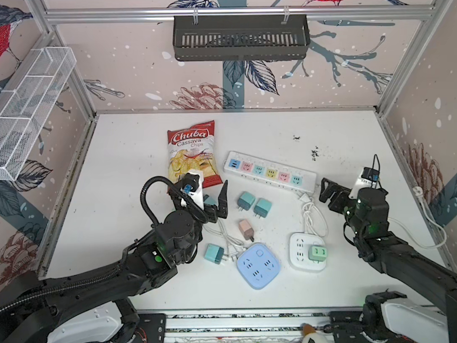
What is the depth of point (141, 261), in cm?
59.0
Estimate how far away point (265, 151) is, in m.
1.097
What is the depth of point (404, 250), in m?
0.608
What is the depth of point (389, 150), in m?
1.105
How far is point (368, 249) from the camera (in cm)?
65.5
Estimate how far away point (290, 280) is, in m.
0.827
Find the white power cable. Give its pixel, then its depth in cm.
(418, 190), 102.0 cm
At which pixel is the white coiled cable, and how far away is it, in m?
(233, 245), 0.858 m
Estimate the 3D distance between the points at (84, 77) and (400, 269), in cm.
113.6
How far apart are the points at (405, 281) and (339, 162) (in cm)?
53.9
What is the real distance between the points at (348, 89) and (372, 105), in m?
0.152
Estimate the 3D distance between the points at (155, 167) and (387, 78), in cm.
92.7
